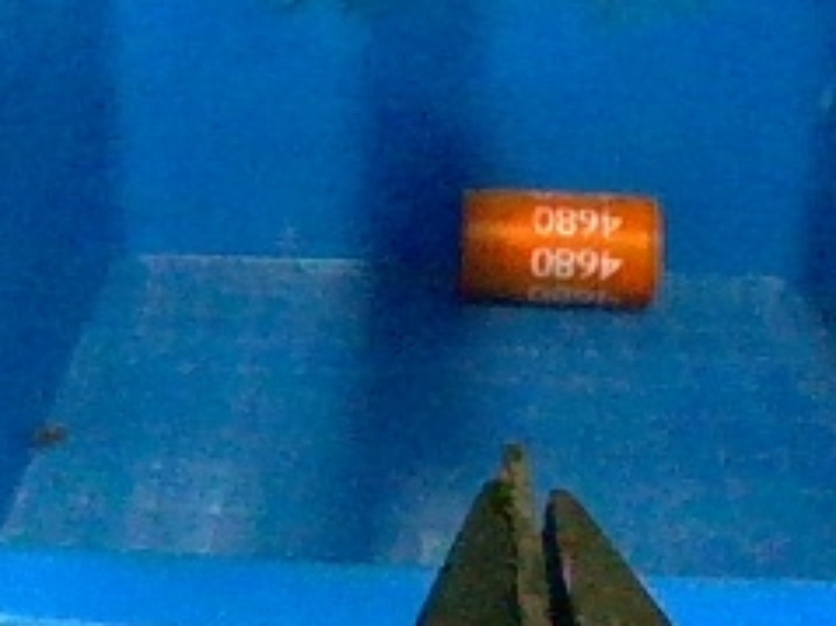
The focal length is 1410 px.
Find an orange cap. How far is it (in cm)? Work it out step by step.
Position in the image: (536, 246)
Opposite edges: (461, 242), (664, 255)
Apparent span = sqrt((664 - 461)**2 + (255 - 242)**2) = 203 px
Actual span ~ 7.9 cm
Depth = focal length * actual span / apparent span = 1410 * 7.9 / 203 = 54.9 cm
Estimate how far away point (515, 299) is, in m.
0.561
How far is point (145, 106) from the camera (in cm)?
57.2
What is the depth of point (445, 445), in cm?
48.7
